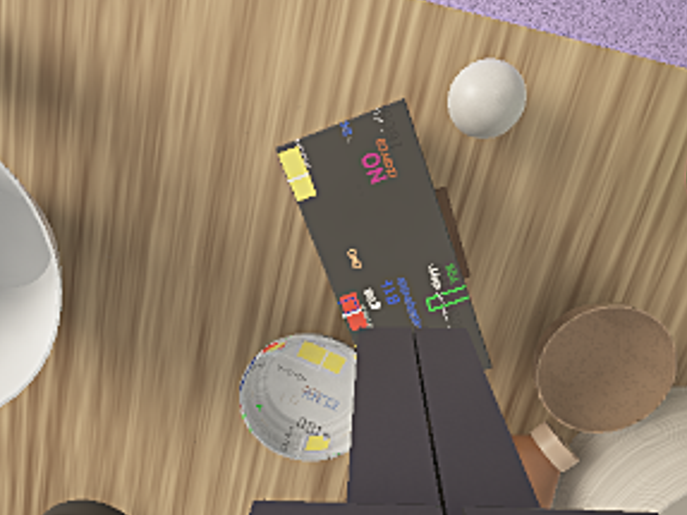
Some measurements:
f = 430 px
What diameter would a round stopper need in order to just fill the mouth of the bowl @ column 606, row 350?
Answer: 3 in
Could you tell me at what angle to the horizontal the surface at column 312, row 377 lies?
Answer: 0°
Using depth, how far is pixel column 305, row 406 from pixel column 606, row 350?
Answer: 9 in
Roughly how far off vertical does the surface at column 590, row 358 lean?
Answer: 90°
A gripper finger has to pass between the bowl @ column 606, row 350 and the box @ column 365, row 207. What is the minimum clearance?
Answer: 2 in
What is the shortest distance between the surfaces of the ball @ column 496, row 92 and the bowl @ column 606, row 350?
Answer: 5 in
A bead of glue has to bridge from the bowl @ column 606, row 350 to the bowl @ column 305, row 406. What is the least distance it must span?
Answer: 4 in
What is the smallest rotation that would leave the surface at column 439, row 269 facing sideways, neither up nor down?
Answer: 90°
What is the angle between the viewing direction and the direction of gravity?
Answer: 14°
